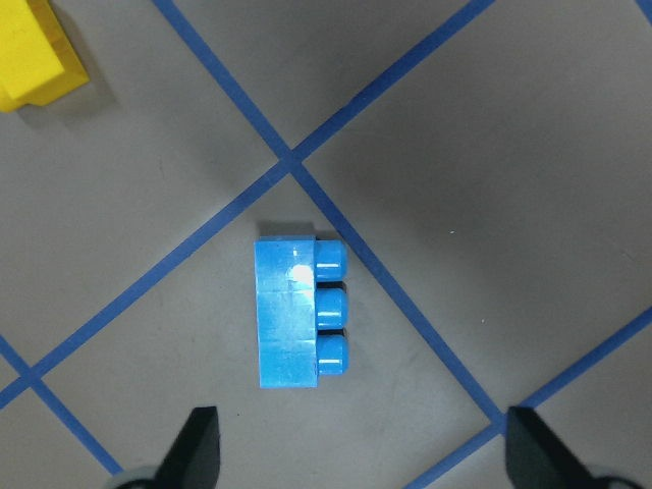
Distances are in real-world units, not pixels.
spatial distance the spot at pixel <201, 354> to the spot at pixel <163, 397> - 4.3 centimeters
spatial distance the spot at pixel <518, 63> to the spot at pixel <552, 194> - 8.8 centimeters
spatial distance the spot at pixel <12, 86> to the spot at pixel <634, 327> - 43.1 centimeters
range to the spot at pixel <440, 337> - 33.0 centimeters
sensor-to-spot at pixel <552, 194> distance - 31.6 centimeters
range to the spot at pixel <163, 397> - 33.6 centimeters
